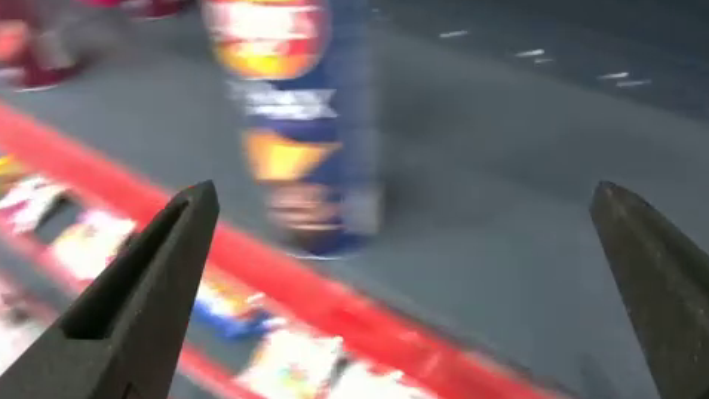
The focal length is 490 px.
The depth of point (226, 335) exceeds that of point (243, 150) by 32.1 cm.
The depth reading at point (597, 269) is 30.5 cm.
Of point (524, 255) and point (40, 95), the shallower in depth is point (524, 255).
